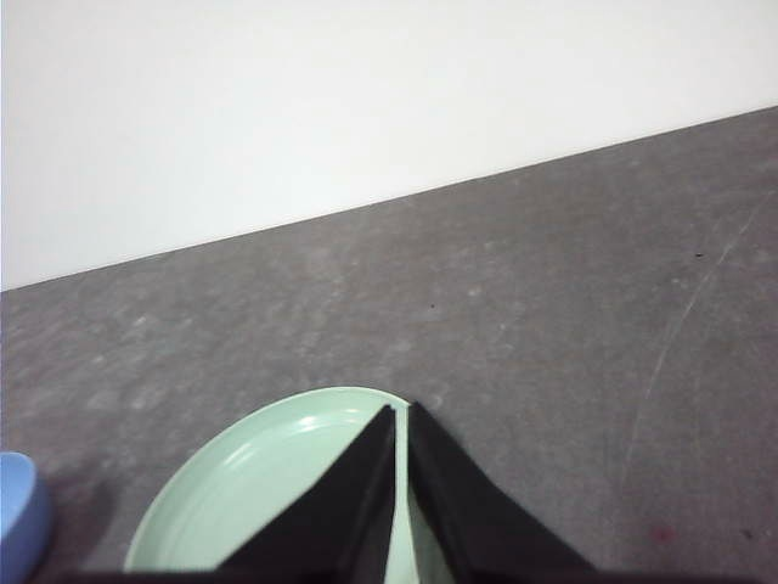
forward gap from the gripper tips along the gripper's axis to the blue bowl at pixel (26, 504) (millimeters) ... 172
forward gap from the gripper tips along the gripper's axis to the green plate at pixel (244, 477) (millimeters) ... 213
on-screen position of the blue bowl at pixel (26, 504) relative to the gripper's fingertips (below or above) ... below
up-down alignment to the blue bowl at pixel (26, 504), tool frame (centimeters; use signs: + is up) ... -18.1
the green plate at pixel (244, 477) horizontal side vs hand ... left
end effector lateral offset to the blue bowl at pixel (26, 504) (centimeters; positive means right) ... -23.8
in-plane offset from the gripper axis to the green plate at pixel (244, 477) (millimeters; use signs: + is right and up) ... -110, -194
